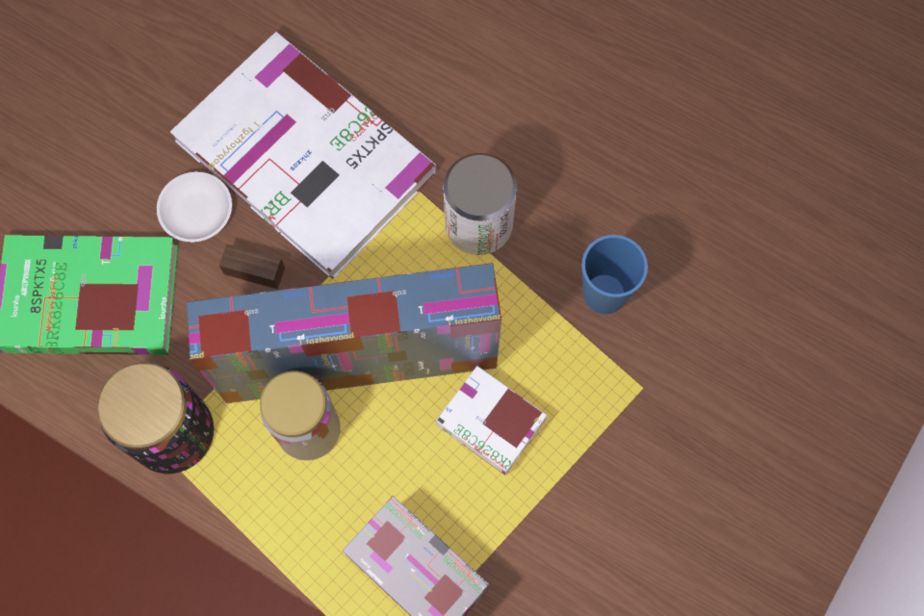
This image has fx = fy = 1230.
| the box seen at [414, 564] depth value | 1.17 meters |
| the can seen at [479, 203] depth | 1.23 meters |
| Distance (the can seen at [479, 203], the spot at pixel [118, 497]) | 1.06 meters |
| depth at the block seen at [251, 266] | 1.30 meters |
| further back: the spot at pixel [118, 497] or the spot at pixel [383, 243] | the spot at pixel [118, 497] |
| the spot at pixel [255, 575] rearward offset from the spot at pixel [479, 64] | 0.57 meters |
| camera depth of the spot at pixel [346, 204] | 1.33 meters |
